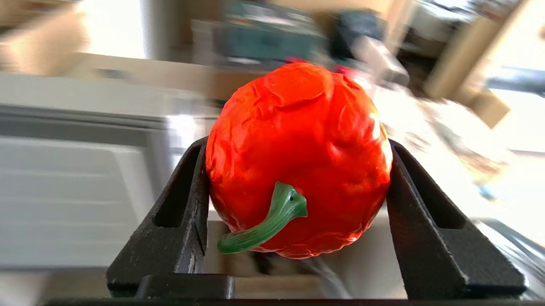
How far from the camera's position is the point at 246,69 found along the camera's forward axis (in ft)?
2.449

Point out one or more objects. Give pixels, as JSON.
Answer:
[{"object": "orange-red toy", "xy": [298, 157]}]
